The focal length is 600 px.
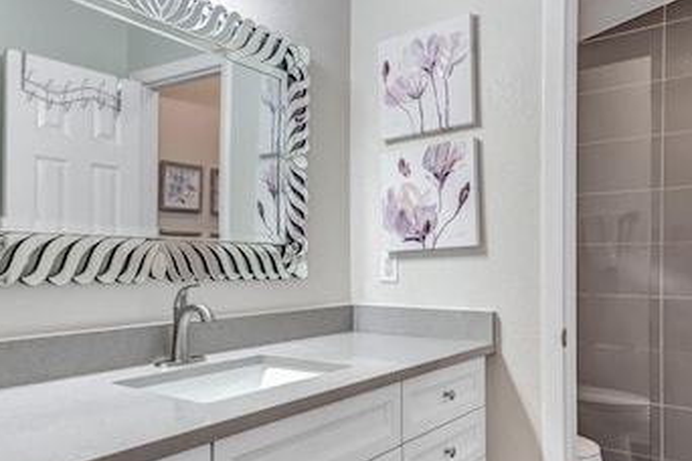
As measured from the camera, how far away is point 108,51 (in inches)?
59.7

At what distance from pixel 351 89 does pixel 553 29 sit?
0.77 metres

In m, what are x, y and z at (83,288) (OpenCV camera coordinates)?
(-0.63, 0.14, 1.43)

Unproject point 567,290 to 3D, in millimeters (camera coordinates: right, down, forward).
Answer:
(663, 182, 1801)

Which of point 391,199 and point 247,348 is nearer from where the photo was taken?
point 247,348

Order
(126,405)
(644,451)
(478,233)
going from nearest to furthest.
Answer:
(126,405) → (478,233) → (644,451)

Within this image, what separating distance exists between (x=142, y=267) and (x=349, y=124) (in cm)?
105

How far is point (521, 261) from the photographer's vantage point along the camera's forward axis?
187 cm

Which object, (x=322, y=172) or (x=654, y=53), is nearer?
(x=322, y=172)

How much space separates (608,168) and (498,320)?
1.47 meters

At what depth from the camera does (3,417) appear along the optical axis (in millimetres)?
1014

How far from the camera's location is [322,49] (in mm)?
2208

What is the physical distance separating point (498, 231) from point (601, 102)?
1499mm

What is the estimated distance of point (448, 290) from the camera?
202 cm

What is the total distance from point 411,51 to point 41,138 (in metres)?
1.25

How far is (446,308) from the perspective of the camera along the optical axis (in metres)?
2.01

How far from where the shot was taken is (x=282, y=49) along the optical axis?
2.02m

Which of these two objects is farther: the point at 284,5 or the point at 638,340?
the point at 638,340

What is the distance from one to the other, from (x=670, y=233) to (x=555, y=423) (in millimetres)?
1462

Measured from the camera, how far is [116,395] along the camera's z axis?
3.89 feet

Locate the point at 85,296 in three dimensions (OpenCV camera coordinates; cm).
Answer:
(-63, 16, 144)

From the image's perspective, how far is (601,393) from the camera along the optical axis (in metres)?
2.96

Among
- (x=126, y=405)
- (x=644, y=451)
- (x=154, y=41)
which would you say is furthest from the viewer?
(x=644, y=451)
